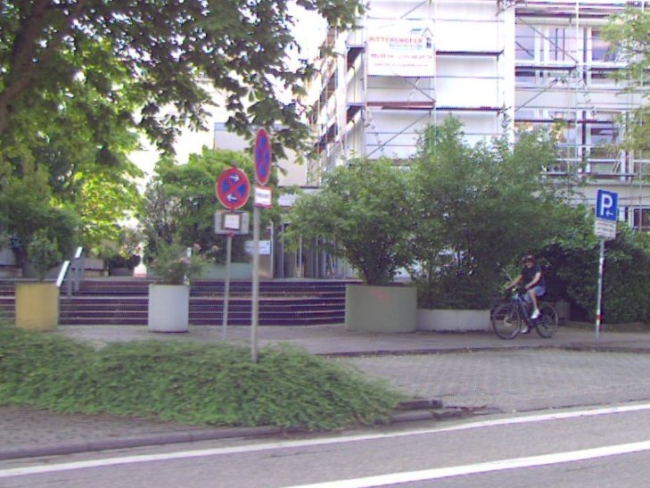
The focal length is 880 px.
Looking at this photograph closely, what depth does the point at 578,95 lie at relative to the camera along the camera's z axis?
36.7 metres

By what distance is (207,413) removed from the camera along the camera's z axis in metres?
9.13

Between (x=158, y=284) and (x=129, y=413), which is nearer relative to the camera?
(x=129, y=413)

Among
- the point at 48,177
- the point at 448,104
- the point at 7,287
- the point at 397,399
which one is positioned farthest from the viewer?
the point at 448,104

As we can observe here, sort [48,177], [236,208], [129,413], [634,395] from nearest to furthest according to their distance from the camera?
[129,413] < [634,395] < [236,208] < [48,177]

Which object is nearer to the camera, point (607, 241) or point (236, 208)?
point (607, 241)

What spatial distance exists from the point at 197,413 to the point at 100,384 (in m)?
1.74

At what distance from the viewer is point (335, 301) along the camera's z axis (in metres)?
22.9

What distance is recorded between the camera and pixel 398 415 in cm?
974

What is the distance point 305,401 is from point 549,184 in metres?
12.8

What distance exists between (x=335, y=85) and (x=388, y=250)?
858cm

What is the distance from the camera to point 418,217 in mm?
19871

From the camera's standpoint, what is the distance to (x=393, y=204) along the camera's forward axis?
767 inches

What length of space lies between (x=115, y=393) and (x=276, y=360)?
189 centimetres

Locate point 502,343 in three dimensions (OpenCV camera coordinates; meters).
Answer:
(3.42, 1.87, 17.32)

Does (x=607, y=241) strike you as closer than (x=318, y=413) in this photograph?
No

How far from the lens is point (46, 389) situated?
32.3 ft

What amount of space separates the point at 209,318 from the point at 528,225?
733 cm

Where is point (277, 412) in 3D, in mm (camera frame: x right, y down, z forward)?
(-522, 1749, 9414)

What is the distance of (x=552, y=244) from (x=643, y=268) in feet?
11.3

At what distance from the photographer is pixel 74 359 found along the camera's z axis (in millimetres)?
10605

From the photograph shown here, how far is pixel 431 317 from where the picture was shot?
20.2m

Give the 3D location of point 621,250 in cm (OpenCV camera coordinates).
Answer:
(767, 16, 2353)
